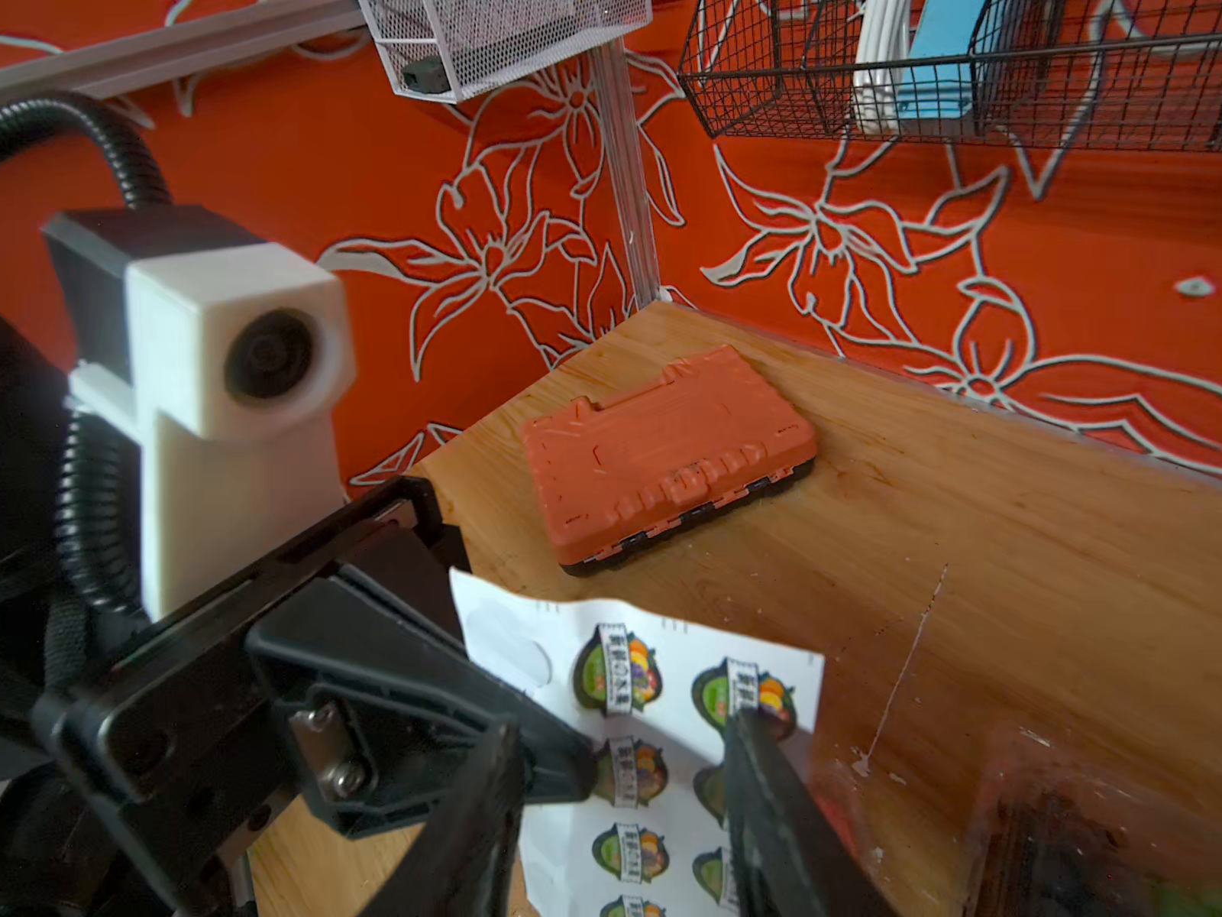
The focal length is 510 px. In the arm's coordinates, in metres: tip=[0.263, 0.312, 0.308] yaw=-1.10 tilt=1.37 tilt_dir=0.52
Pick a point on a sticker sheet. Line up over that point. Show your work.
Sticker sheet: at (560, 843)
Spot straight below the gripper: (647, 779)
Gap right in the picture ~ -0.025 m
Gap up in the picture ~ -0.003 m
Picture right, in the arm's axes = (cos(yaw), sin(yaw)) = (cos(-1.10), sin(-1.10)) = (0.454, -0.891)
Picture up, in the arm's axes = (-sin(yaw), cos(yaw)) = (0.891, 0.454)
Move = gap right * picture right + gap up * picture up = -0.025 * (0.454, -0.891) + (-0.003) * (0.891, 0.454) = (-0.014, 0.021) m
Goal = tip + move = (0.263, 0.312) + (-0.014, 0.021) = (0.249, 0.333) m
Length of the move = sqrt((-0.014)**2 + 0.021**2) = 0.025 m
Lined up before the move (within 0.02 m)? 0.025 >= 0.02, so no
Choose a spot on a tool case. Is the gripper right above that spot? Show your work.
Tool case: at (664, 460)
Spot straight below the gripper: (647, 779)
Gap right in the picture ~ -0.015 m, after correcting for the viewing angle (in raw pixels, the point is right of the landing spot)
Gap up in the picture ~ 0.338 m
Picture right, in the arm's axes = (cos(yaw), sin(yaw)) = (cos(-1.10), sin(-1.10)) = (0.454, -0.891)
Picture up, in the arm's axes = (-sin(yaw), cos(yaw)) = (0.891, 0.454)
Move = gap right * picture right + gap up * picture up = -0.015 * (0.454, -0.891) + 0.338 * (0.891, 0.454) = (0.294, 0.167) m
Goal = tip + move = (0.263, 0.312) + (0.294, 0.167) = (0.557, 0.479) m
Length of the move = sqrt(0.294**2 + 0.167**2) = 0.338 m
Lined up (within 0.02 m)? 0.338 >= 0.02, so no
